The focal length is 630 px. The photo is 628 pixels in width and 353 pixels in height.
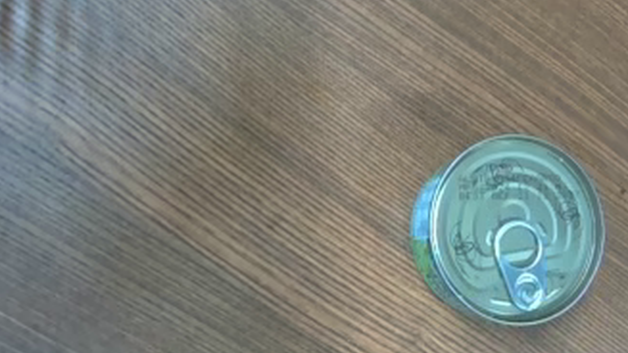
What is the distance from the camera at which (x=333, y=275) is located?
0.258 metres

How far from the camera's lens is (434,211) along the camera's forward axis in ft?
0.771

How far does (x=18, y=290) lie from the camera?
0.245 meters

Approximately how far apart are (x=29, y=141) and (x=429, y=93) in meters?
0.158

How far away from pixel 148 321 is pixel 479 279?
5.01 inches

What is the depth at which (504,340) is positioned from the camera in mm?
262

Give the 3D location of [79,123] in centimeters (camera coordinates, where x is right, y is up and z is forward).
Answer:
(-8.7, 1.9, 25.7)

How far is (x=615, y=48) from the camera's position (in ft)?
0.946

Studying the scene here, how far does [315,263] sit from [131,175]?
7.9 cm

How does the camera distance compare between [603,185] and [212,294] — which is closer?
[212,294]

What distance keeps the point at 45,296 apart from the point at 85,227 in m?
0.029

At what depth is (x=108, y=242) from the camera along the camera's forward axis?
251 mm

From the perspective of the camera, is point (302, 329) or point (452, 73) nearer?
point (302, 329)

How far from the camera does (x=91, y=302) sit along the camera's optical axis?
24.7 cm

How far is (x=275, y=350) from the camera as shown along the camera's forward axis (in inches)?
9.89

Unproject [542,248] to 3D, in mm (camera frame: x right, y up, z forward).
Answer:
(91, -29, 236)

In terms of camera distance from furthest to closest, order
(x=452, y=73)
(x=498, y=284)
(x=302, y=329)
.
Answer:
(x=452, y=73), (x=302, y=329), (x=498, y=284)

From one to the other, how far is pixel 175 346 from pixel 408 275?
0.315 ft

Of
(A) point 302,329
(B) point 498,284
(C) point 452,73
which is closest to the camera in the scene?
(B) point 498,284

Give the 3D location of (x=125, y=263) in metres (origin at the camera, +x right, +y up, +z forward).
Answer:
(-0.070, -0.034, 0.250)

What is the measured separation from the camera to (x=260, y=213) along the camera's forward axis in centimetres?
25.9

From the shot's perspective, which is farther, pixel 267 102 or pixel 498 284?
pixel 267 102

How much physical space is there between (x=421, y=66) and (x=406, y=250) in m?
0.082
